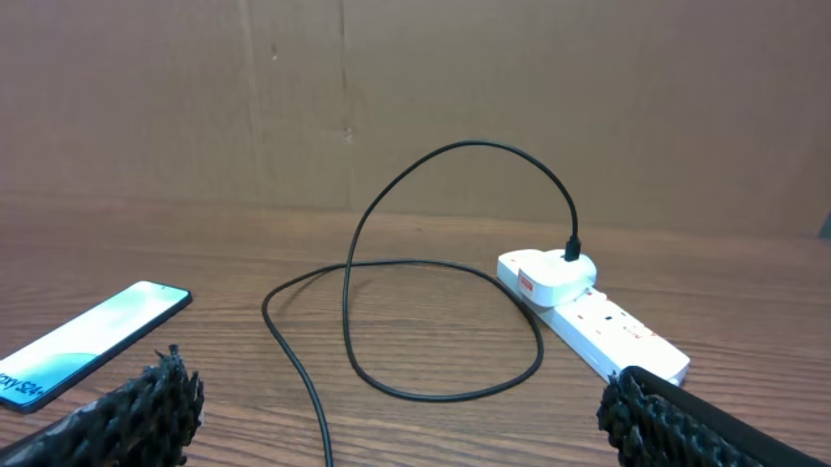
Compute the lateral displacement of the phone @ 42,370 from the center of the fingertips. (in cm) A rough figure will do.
Around 30cm to the left.
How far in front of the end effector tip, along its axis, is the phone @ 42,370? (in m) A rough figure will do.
Roughly 0.19m ahead of the tips.
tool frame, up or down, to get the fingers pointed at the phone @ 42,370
Go down.
